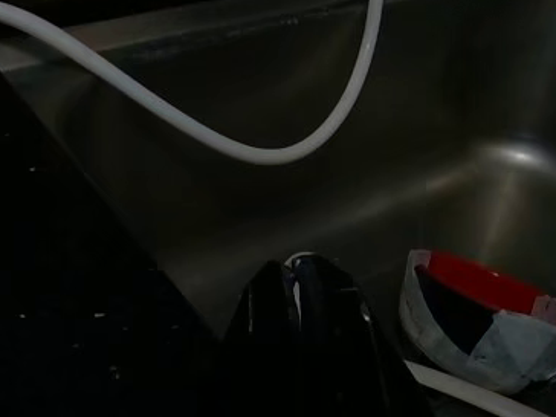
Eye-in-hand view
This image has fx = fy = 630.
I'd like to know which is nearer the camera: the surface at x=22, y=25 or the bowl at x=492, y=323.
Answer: The surface at x=22, y=25 sits closer.
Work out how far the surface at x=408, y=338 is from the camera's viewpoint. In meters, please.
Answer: It's roughly 0.420 meters from the lens.
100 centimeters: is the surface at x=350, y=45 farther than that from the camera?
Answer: no
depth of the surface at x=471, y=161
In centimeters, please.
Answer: Close to 59.6 centimeters.
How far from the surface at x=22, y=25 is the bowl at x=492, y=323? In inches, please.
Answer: Approximately 12.2 inches.
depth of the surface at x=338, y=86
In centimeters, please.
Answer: The surface at x=338, y=86 sits about 47.1 centimeters away.
